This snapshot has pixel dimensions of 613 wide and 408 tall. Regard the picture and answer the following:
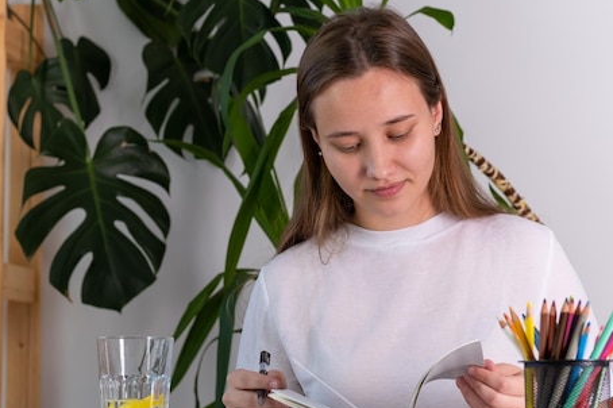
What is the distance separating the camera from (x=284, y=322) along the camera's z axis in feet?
5.77

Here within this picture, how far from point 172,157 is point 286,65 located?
1.16 feet

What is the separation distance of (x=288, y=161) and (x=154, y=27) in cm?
45

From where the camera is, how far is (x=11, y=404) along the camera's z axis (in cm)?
284

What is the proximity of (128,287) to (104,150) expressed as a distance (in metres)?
0.31

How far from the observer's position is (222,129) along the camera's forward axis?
9.23 feet

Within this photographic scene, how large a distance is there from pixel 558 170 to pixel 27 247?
1190mm

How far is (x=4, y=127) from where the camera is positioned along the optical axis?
8.99 feet

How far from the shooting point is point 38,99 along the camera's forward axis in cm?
279

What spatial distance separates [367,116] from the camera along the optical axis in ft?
5.25

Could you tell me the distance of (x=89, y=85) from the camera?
2.87 metres

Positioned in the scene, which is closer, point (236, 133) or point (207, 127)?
point (236, 133)

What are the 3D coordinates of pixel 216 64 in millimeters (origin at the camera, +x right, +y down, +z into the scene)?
(-192, -298, 2588)

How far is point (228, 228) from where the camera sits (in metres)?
2.87

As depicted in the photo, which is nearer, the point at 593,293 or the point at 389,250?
the point at 389,250

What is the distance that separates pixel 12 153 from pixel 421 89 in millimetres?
1526

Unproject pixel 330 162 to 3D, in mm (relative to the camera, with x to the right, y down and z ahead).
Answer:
(32, -56, 1654)

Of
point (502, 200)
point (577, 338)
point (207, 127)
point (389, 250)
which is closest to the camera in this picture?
point (577, 338)

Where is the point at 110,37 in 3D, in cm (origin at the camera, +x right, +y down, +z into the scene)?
(-48, -41, 296)

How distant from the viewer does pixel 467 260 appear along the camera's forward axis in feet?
5.62

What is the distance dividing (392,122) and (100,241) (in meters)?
1.24

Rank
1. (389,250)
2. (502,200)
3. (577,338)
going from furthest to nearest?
1. (502,200)
2. (389,250)
3. (577,338)
